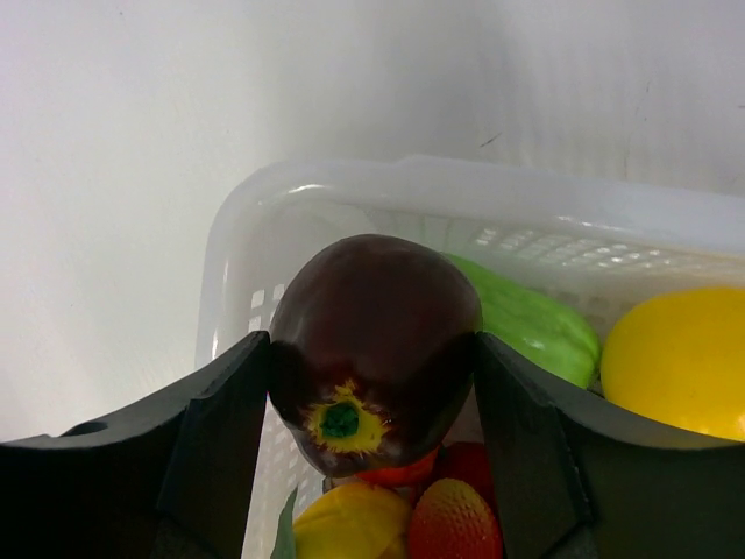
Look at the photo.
Input: Width across the dark maroon toy fruit, please. Answer in centimeters.
Output: 6.2
Input: Is it the white basket or the dark maroon toy fruit that's closer to the camera?
Output: dark maroon toy fruit
Input: Checking: how far is the dark maroon toy fruit @ (378,338) from the white basket @ (281,223), in centimeters?
Output: 5.7
